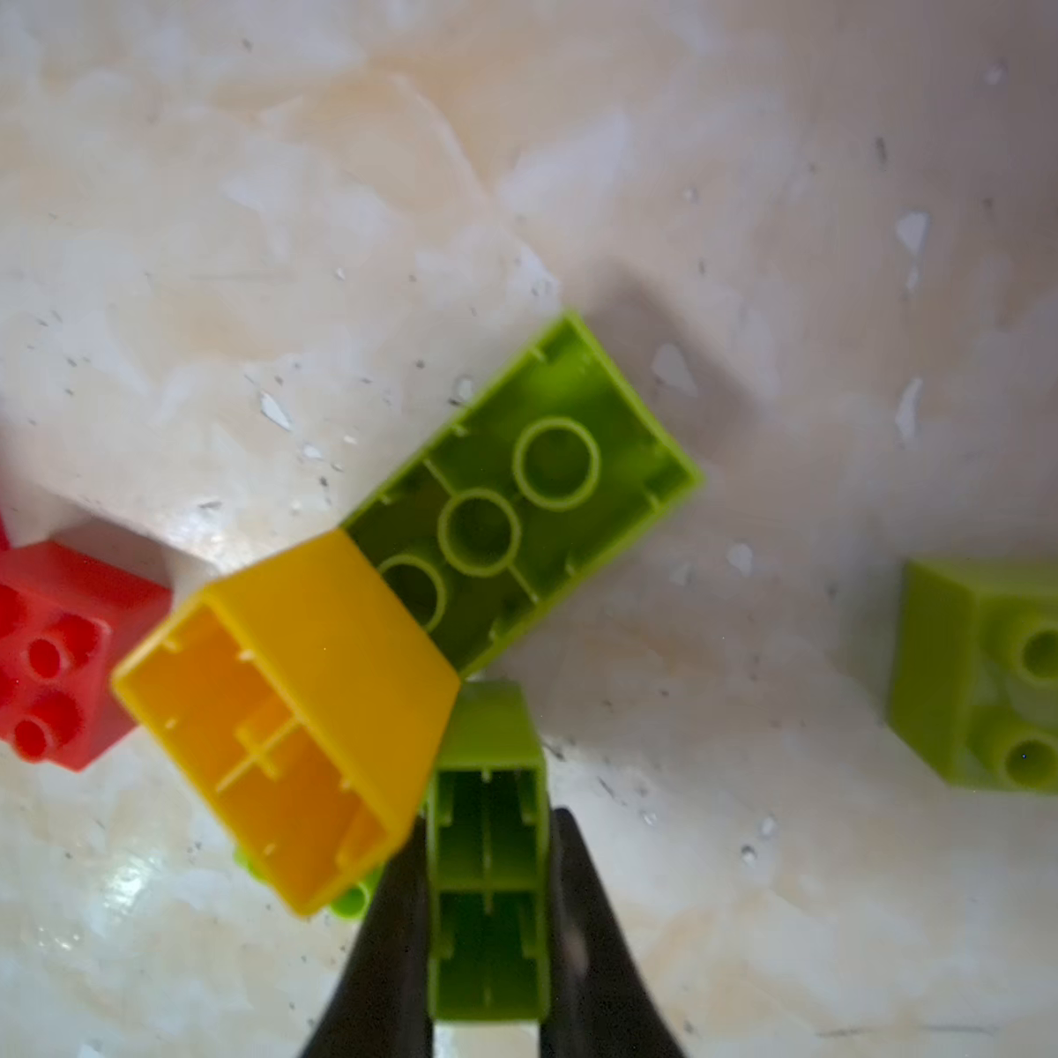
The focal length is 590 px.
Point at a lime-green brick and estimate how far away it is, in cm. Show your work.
Position in the image: (555, 468)
Opposite edges: (454, 418), (587, 577)
Size in the image = sqrt((587 - 454)**2 + (577 - 418)**2) = 207 px
True size ~ 3.4 cm
Distance = focal length * true size / size in the image = 590 * 3.4 / 207 = 9.7 cm
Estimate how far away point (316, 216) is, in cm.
11.3
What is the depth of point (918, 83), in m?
0.10
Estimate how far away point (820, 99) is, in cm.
9.9
